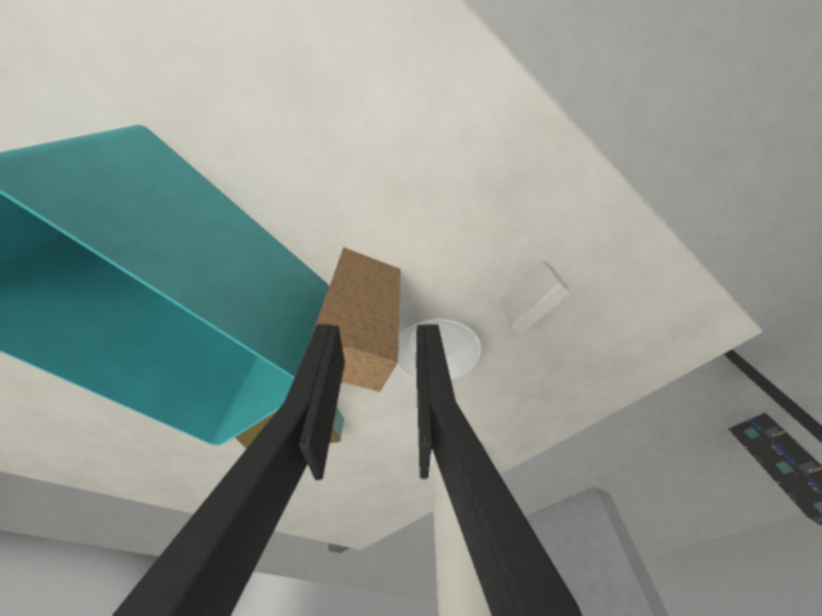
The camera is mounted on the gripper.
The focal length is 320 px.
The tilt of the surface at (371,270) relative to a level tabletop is 90 deg.
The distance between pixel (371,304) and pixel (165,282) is 112 millimeters.
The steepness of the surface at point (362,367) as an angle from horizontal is 0 deg.
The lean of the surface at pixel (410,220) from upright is 90 deg.
